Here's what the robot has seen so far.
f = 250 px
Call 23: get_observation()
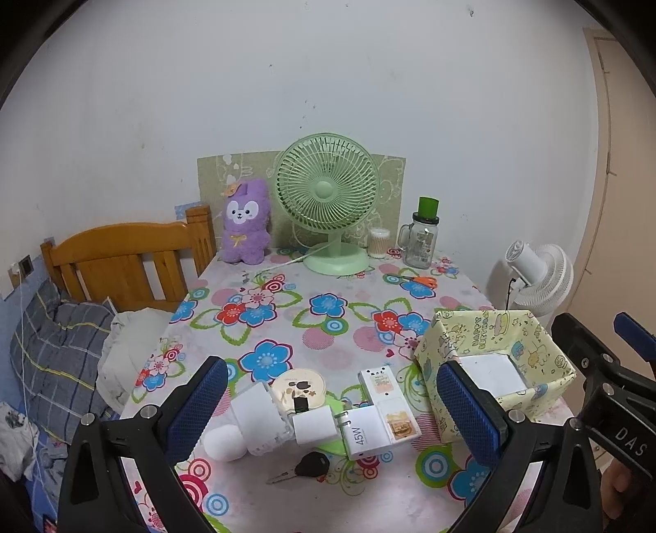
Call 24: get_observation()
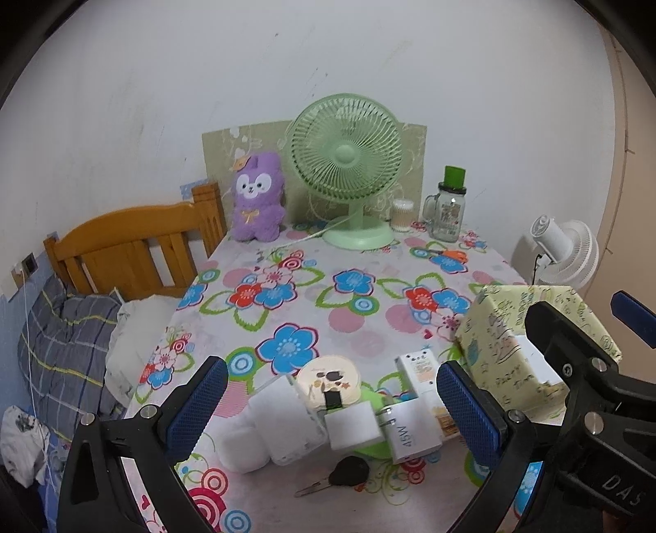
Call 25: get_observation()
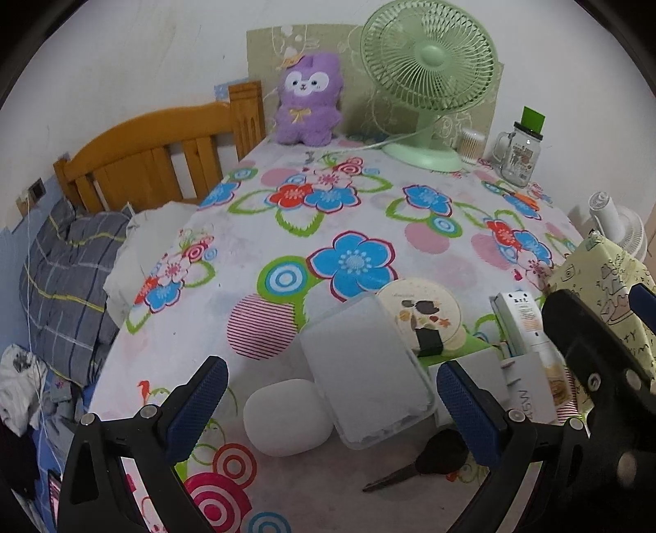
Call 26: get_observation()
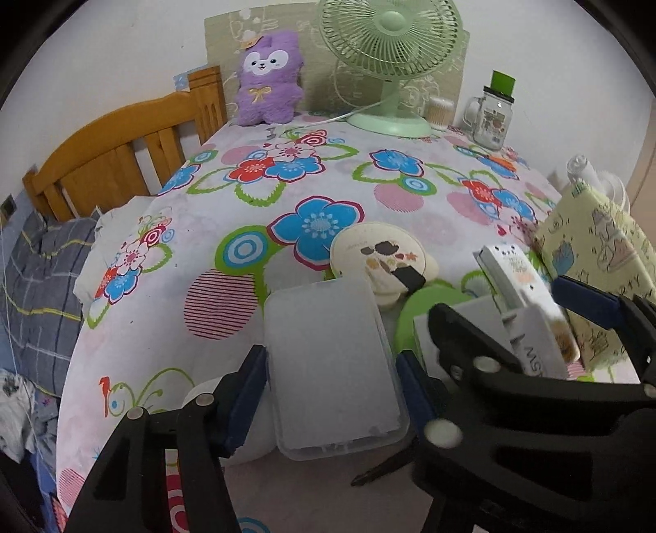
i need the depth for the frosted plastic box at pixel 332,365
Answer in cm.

Approx. 10.4 centimeters.

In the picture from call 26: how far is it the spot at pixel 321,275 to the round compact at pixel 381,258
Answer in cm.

Approx. 4.5 centimeters.

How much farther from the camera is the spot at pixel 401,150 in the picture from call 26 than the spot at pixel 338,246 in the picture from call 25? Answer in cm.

8.3 centimeters.

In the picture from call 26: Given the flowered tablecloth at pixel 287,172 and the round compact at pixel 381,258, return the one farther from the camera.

The flowered tablecloth.

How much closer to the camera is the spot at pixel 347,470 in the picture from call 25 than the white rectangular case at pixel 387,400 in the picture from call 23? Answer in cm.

16.7 centimeters.

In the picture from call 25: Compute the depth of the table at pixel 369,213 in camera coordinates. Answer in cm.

Approx. 29.4 centimeters.

